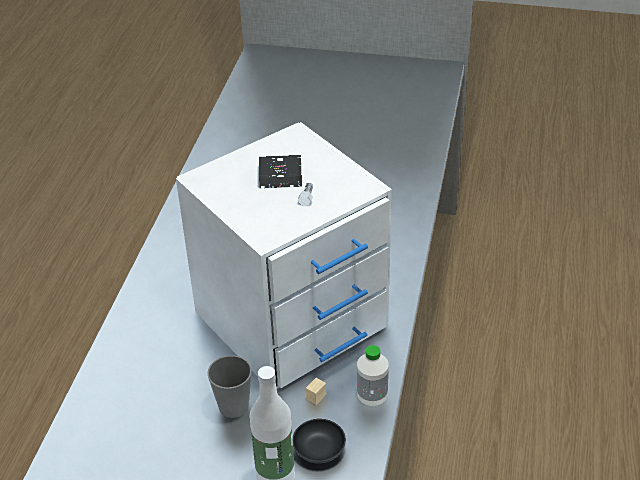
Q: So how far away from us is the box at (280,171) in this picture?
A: The range from the camera to the box at (280,171) is 6.8ft.
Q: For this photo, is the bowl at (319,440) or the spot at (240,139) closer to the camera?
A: Depth-wise, of the bowl at (319,440) and the spot at (240,139), the nearer is the bowl at (319,440).
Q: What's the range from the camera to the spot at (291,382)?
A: From the lens, the spot at (291,382) is about 7.2ft away.
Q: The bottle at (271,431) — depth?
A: The bottle at (271,431) has a depth from the camera of 6.1ft.
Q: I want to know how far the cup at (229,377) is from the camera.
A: The cup at (229,377) is at a depth of 7.0ft.
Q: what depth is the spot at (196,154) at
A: Along the camera's viewing axis, the spot at (196,154) is 9.3ft out.
